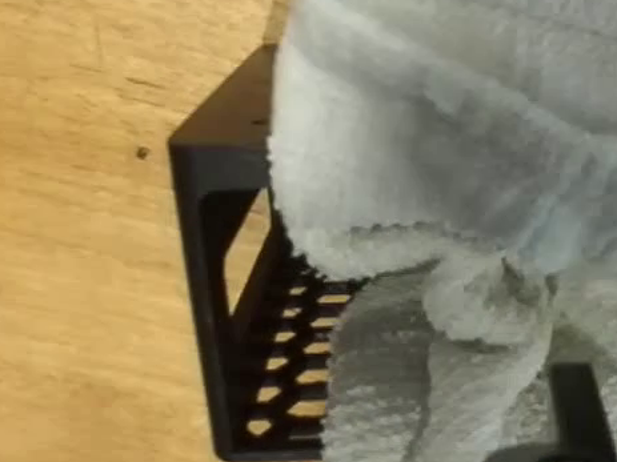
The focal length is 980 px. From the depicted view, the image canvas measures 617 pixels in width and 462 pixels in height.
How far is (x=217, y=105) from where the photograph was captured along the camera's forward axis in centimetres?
24.2

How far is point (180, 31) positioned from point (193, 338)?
0.113m

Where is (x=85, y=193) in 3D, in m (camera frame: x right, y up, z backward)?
(-0.076, 0.012, -0.363)

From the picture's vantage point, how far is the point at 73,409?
0.393 meters

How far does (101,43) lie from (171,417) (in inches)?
5.59

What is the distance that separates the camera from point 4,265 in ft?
1.232

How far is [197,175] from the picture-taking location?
0.708ft

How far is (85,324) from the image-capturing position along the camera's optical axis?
38.0 cm

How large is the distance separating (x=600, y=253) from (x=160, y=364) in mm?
235

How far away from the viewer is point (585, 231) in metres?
0.178

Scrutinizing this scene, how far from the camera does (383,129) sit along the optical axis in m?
0.177

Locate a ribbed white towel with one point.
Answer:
(607, 144)

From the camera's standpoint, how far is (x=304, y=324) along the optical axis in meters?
0.269

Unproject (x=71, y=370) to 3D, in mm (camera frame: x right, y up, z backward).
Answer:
(-88, -53, -387)
